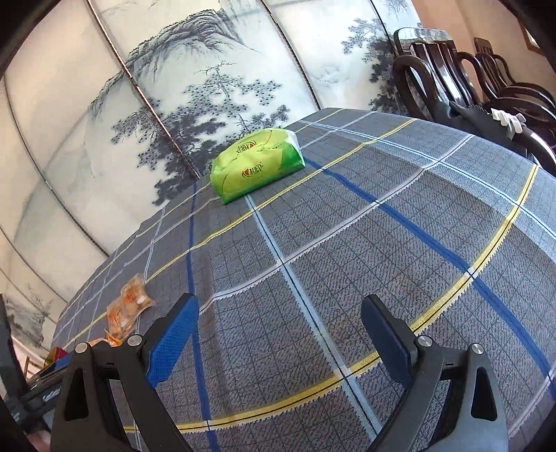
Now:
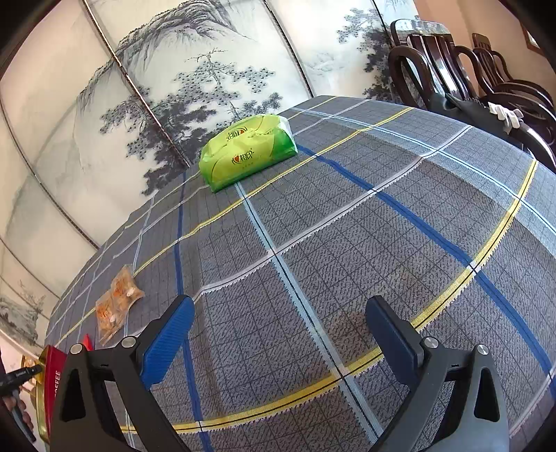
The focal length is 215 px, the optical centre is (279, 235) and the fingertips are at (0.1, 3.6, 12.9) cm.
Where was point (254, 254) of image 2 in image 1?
[263, 264]
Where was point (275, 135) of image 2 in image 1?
[283, 149]
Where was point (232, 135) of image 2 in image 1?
[242, 149]
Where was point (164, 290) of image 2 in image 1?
[176, 297]
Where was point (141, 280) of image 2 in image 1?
[153, 287]
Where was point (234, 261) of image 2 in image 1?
[244, 270]
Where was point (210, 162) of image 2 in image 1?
[221, 174]
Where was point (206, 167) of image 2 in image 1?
[217, 179]
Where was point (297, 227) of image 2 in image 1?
[305, 238]
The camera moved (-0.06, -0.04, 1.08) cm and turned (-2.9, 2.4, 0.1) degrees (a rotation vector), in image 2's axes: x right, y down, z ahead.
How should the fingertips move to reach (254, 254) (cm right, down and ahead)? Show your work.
Same point in image 1: (263, 264)
Lens distortion: small
Without the rotation = (263, 264) rotated by (2.9, -2.4, -0.1) degrees = (254, 253)
Parallax in y = 253 - 254 = -1 px, too small to triangulate
Depth ≈ 18.6 cm
Right of the camera = (x - centre x) * depth / focal length = (254 - 279) * 18.6 / 215 = -2.2 cm
Down from the camera = (y - centre y) * depth / focal length = (254 - 235) * 18.6 / 215 = 1.6 cm
From the fingertips = (right, down, depth) - fingertips = (-2.2, 1.6, 18.6) - (0.1, 3.6, 12.9) = (-2.3, -2.0, 5.7) cm
Between the fingers? no
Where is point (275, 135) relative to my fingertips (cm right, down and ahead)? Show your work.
Same point in image 1: (283, 149)
Lens distortion: small
Without the rotation = (283, 149) rotated by (2.9, -2.4, -0.1) degrees = (274, 136)
Parallax in x = 274 - 275 = -1 px, too small to triangulate
Depth ≈ 25.7 cm
Right of the camera ≈ -0.4 cm
Down from the camera ≈ -13.1 cm
From the fingertips = (right, down, depth) - fingertips = (-0.4, -13.1, 25.7) - (0.1, 3.6, 12.9) = (-0.5, -16.7, 12.8) cm
Between the fingers? no
